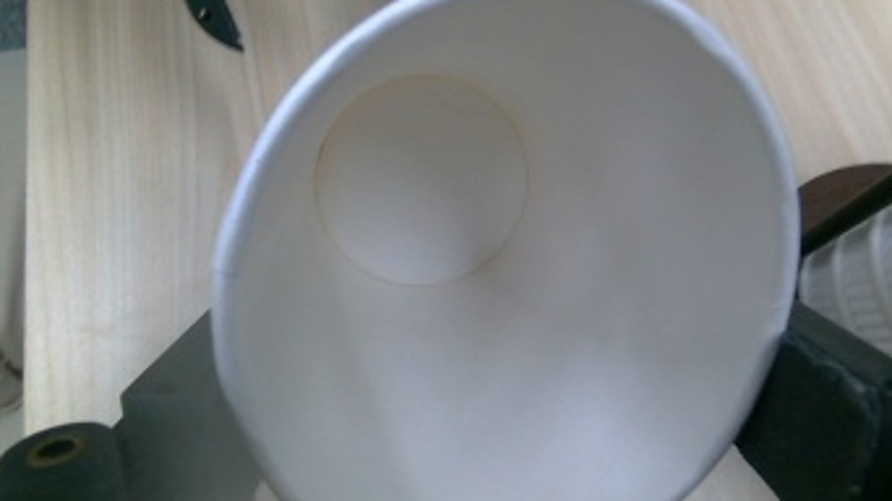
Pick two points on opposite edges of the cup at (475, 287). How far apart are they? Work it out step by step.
True span ≈ 7.7 cm
Edges: (232, 409), (781, 135)
Span in the image = √((781 − 232)² + (409 − 135)²) = 614 px
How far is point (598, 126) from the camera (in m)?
0.099
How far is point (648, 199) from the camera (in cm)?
9.6
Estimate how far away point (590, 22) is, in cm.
7.4
